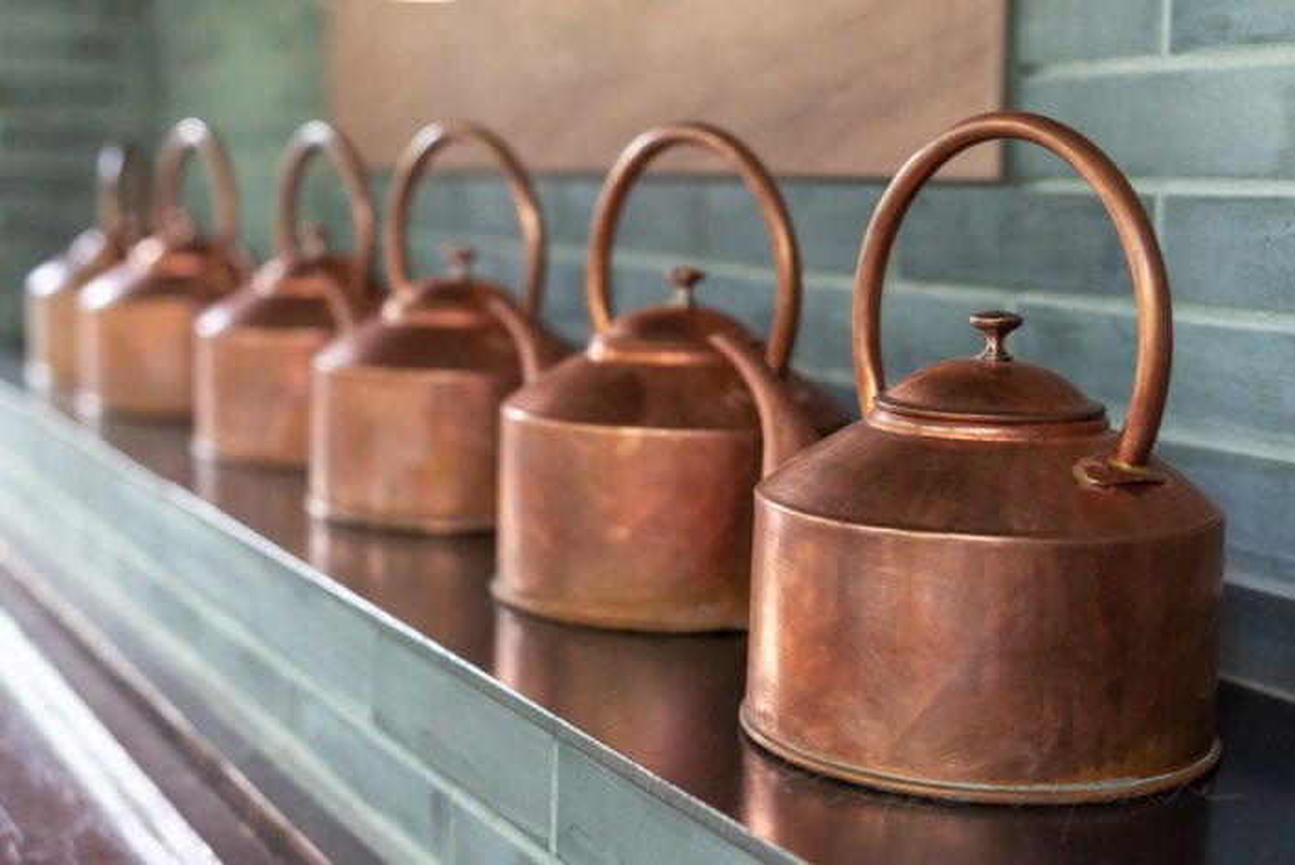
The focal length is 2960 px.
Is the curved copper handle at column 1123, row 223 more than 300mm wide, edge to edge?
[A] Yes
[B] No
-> [B]
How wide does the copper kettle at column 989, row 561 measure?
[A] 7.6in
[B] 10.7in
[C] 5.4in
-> [A]
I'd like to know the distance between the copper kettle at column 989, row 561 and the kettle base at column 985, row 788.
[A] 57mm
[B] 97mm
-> [B]
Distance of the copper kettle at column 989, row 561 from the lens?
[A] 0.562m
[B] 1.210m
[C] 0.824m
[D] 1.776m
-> [B]
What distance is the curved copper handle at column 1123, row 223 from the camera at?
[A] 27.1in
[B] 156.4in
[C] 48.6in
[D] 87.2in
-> [C]
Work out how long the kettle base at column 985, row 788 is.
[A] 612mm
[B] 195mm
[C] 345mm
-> [B]
